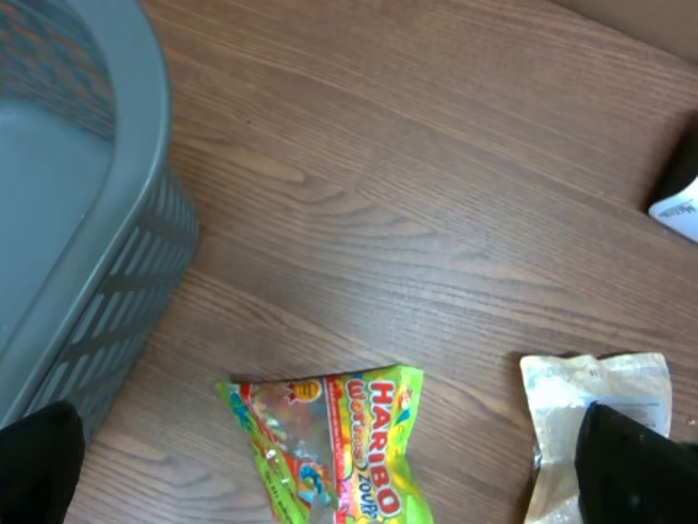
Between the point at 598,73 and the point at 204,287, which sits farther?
the point at 598,73

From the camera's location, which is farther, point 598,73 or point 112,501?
point 598,73

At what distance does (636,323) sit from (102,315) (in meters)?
0.45

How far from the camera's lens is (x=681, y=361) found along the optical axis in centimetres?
45.4

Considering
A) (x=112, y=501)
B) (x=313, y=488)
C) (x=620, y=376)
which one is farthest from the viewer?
(x=620, y=376)

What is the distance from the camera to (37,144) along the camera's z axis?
0.42 metres

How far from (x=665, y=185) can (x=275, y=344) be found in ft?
1.29

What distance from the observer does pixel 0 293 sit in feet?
1.35

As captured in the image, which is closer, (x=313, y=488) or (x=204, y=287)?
(x=313, y=488)

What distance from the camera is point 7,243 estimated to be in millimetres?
416

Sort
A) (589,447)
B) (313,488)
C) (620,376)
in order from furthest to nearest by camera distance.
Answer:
1. (620,376)
2. (313,488)
3. (589,447)

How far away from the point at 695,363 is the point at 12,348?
53.7cm

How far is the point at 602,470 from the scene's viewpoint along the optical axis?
0.08m

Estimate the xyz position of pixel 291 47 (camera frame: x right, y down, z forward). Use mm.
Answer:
(-56, -206, 450)

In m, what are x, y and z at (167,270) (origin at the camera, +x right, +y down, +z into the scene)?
(-0.131, 0.006, 0.334)

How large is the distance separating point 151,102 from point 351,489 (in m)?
0.32

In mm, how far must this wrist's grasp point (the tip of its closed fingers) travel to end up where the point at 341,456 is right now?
305

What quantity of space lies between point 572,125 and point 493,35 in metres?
0.12

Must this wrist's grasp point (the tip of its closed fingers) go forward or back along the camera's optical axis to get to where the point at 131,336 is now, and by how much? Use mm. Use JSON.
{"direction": "forward", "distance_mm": 228}

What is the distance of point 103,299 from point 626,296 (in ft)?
1.46

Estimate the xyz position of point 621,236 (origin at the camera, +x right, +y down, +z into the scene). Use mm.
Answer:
(259, -24, 458)

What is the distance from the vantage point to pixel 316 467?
38.1 centimetres

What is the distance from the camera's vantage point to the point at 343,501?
1.210 ft

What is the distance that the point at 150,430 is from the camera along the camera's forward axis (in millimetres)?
417

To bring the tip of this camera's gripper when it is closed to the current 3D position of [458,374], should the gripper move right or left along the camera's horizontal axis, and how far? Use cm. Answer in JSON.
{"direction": "right", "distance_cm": 10.6}

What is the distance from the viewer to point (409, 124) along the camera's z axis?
452mm

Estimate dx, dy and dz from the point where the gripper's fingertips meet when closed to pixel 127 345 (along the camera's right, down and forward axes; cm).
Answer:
(-14.9, 2.4, 22.6)
